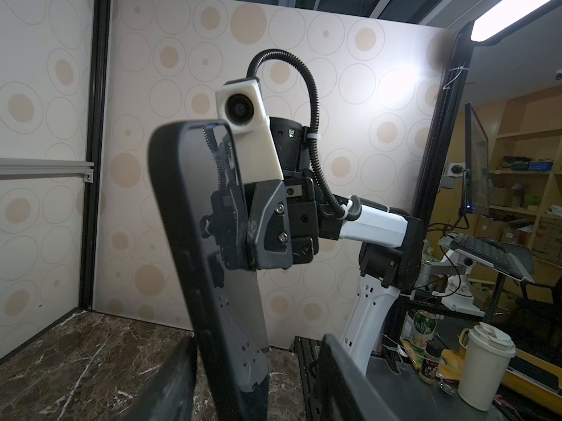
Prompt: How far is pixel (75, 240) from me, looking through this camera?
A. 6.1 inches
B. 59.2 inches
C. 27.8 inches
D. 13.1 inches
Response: C

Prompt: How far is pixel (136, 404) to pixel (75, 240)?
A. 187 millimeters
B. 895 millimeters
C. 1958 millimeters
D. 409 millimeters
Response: B

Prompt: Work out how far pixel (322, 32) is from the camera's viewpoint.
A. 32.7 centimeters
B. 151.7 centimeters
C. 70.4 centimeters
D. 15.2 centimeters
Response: C

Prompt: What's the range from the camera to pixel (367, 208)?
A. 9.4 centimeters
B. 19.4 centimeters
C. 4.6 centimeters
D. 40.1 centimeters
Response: D

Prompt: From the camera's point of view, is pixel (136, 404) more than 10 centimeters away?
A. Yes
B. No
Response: B

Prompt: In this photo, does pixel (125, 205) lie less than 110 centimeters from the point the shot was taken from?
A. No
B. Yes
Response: B

